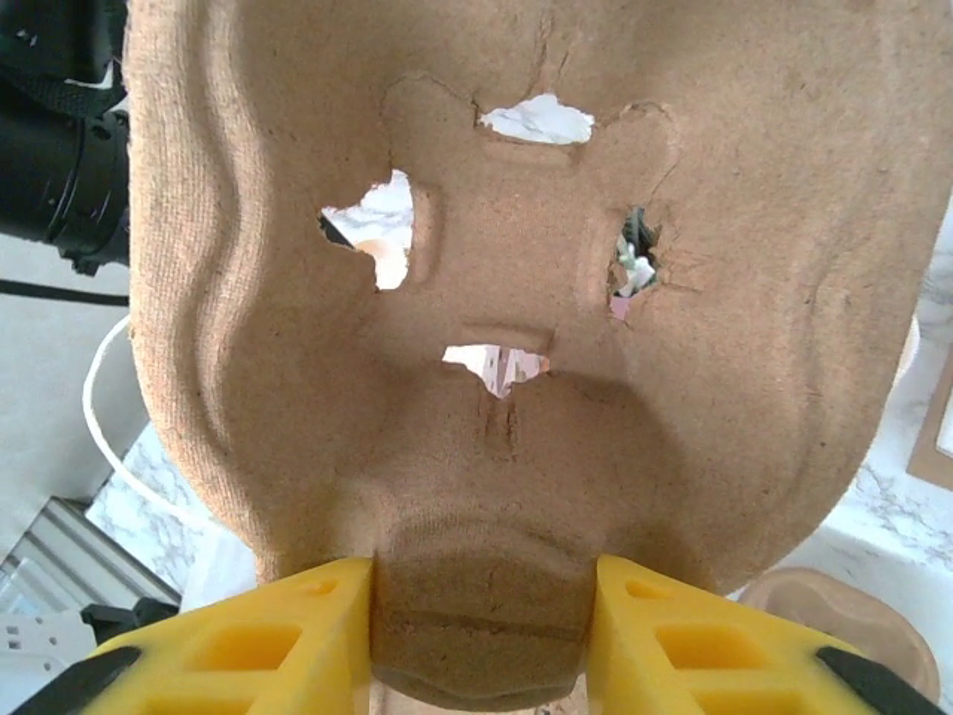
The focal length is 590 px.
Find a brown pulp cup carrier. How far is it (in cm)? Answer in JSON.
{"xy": [507, 298], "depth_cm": 11.4}
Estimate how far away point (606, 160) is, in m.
0.102
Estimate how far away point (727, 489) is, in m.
0.092
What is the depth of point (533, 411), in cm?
10.7
